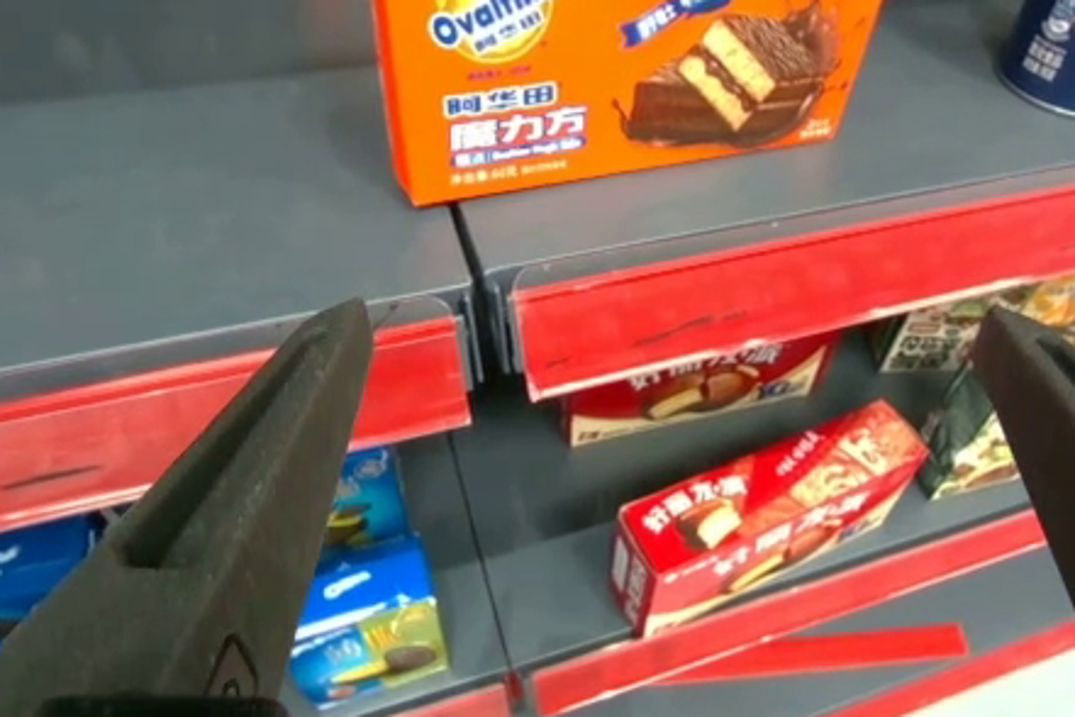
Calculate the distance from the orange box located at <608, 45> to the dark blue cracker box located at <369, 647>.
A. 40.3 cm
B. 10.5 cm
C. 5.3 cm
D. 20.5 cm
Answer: A
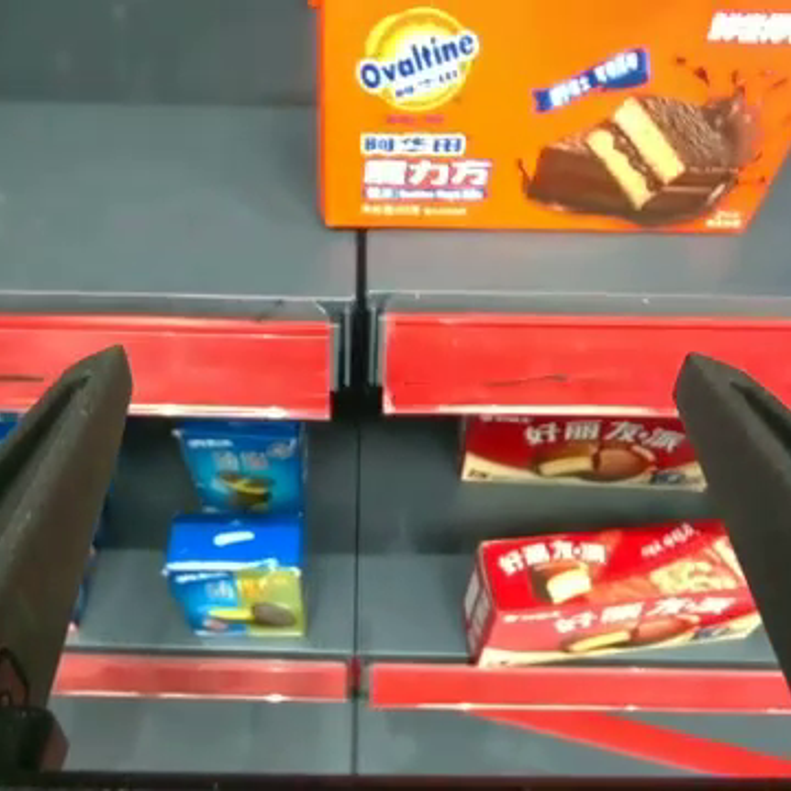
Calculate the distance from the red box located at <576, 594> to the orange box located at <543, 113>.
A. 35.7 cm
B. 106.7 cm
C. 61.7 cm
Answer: A
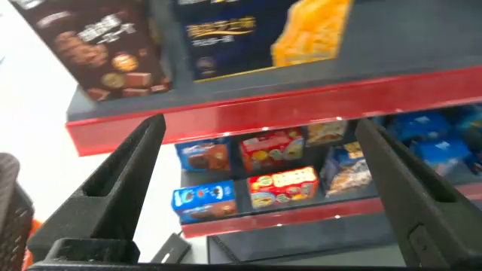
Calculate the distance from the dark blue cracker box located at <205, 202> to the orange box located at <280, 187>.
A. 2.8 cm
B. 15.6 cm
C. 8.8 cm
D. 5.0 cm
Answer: B
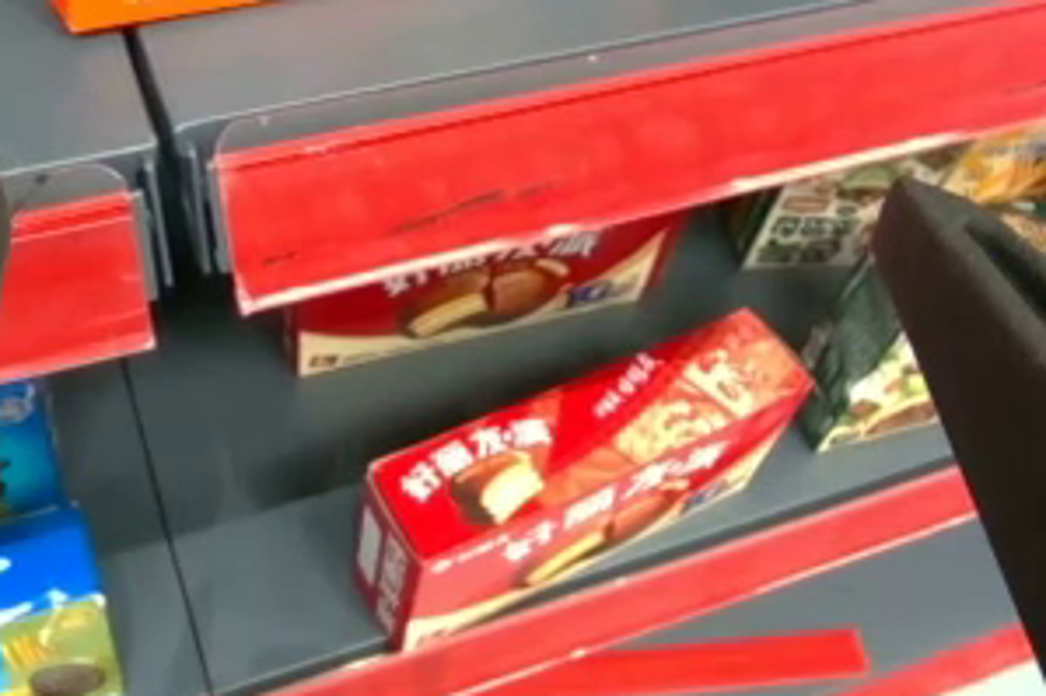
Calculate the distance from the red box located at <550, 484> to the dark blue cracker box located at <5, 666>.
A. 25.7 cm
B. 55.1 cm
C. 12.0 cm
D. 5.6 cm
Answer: A
